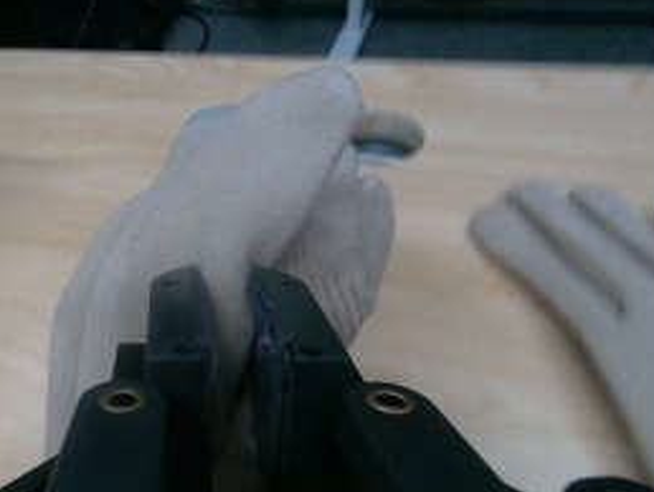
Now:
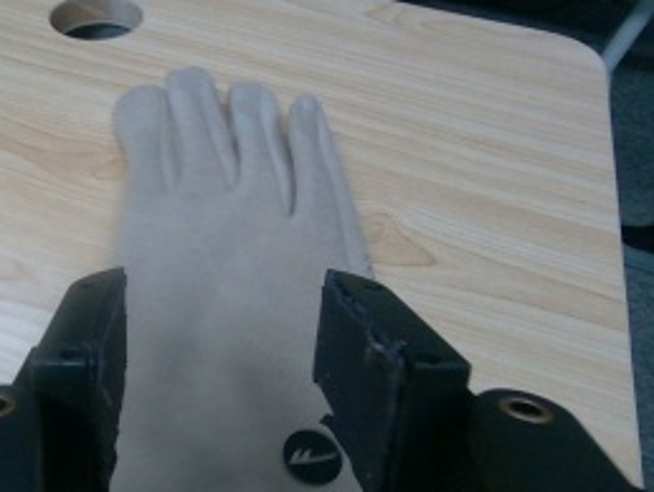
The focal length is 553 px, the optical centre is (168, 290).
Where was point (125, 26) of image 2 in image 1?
[397, 141]
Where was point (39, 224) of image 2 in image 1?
[475, 355]
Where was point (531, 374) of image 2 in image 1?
out of view
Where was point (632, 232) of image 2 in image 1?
out of view
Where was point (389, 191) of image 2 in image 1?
out of view
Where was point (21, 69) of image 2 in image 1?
hidden
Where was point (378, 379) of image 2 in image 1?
on the gripper
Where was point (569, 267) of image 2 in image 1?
out of view
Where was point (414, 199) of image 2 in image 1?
out of view
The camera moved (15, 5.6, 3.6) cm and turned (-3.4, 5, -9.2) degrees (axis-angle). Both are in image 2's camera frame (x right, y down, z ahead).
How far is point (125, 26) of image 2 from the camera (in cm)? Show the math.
Match in image 1: (397, 141)
Lens distortion: small
Corrected for the turn = (397, 141) rotated by (3.4, -5, 9.2) degrees = (368, 145)
Parallax in x = 368 - 125 = 243 px
Pixels from centre = 368 - 168 = 200 px
Depth = (focal length × move right - pixels from centre × move ahead) / parallax = (553 × 15 - 200 × 3.6) / 243 = (8295 - 720) / 243 = 7575 / 243 = 31.2 cm
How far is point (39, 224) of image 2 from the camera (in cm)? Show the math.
Match in image 1: (475, 355)
Lens distortion: small
Corrected for the turn = (475, 355) rotated by (3.4, -5, 9.2) degrees = (402, 362)
Parallax in x = 402 - 39 = 363 px
Pixels from centre = 402 - 168 = 234 px
Depth = (focal length × move right - pixels from centre × move ahead) / parallax = (553 × 15 - 234 × 3.6) / 363 = (8295 - 842.4) / 363 = 7452.6 / 363 = 20.5 cm
